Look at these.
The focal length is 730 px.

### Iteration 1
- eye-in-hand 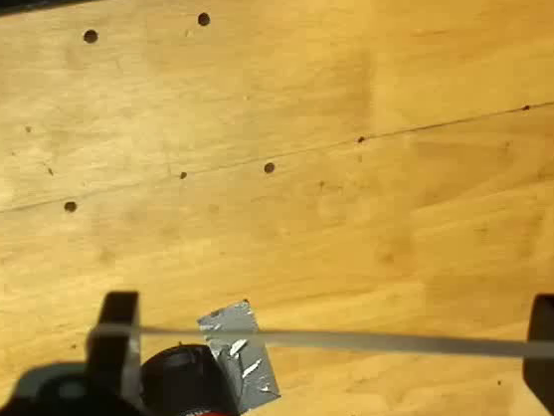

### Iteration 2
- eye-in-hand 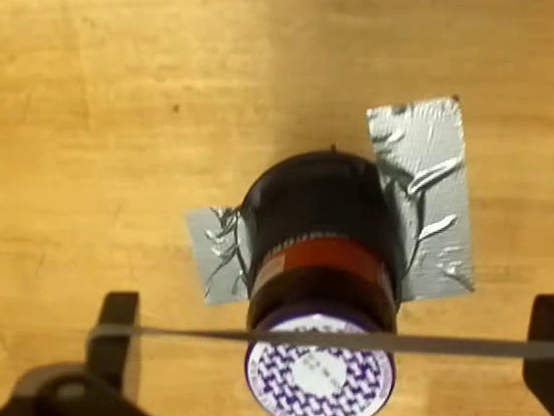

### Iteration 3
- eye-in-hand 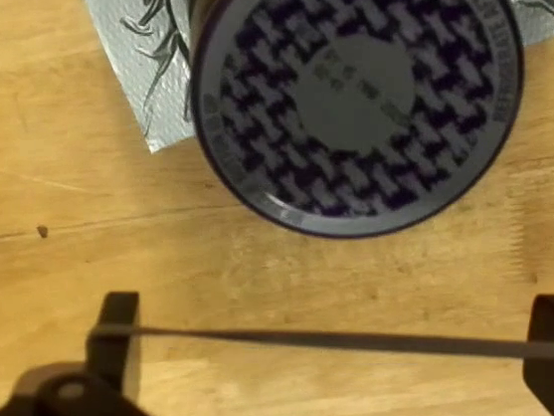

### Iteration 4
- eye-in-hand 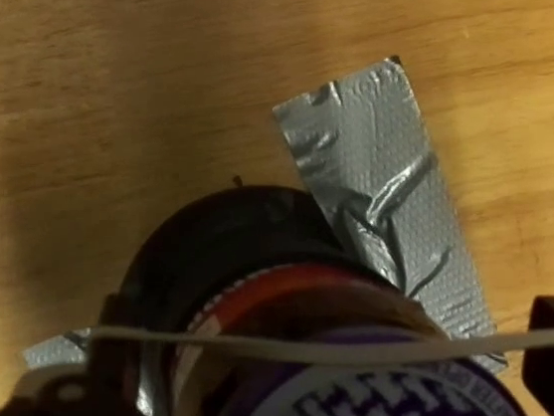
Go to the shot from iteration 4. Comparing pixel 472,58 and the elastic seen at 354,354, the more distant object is pixel 472,58.
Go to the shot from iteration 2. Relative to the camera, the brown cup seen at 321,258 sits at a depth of 34.8 cm.
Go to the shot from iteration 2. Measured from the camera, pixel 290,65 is 40.6 cm away.
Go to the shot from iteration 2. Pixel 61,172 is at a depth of 44.4 cm.
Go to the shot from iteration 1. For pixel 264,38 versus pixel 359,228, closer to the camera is pixel 264,38.
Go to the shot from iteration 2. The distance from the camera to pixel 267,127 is 42.3 cm.
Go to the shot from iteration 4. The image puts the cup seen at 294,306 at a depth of 17.4 cm.
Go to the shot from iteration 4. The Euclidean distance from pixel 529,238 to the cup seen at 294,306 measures 14.4 cm.
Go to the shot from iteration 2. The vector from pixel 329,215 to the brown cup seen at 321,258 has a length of 4.0 cm.
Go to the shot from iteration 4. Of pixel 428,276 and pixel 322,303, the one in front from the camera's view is pixel 322,303.
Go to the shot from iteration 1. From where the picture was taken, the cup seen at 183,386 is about 61.1 cm away.
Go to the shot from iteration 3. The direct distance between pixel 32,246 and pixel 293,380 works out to 14.2 cm.
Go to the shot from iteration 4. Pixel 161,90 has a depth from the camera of 25.4 cm.
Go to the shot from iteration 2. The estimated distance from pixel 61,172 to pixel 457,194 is 23.8 cm.
